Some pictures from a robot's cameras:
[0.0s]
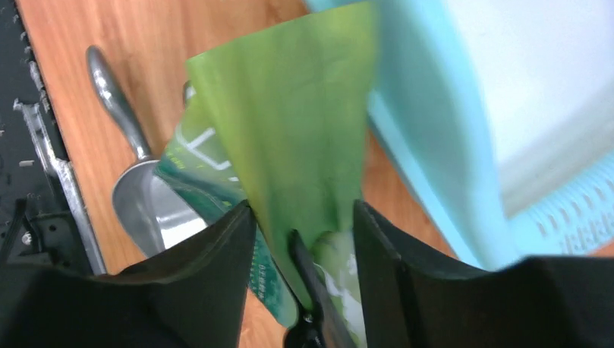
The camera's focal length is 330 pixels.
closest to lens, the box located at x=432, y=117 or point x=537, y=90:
the box located at x=432, y=117
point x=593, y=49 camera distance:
37.0 cm
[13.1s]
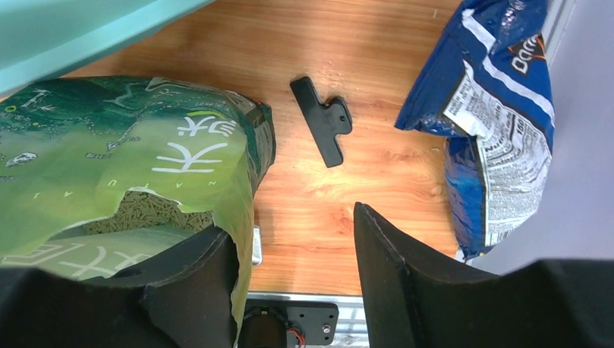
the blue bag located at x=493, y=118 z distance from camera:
21.4 cm
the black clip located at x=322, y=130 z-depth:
34.0 cm
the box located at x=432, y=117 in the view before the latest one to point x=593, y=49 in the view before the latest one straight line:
31.4 cm
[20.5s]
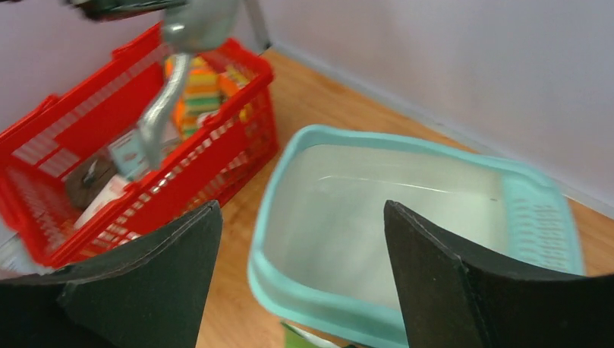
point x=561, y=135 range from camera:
55.7 cm
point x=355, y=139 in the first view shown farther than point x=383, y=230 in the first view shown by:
7.7 cm
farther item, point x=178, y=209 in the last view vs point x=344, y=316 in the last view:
point x=178, y=209 in the last view
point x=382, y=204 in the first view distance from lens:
38.2 cm
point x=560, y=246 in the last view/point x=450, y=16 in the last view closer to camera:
point x=560, y=246 in the last view
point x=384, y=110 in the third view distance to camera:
76.8 cm
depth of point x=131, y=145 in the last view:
68.6 cm
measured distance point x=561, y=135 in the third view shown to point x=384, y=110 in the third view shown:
34.3 cm
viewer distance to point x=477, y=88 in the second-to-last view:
21.7 cm
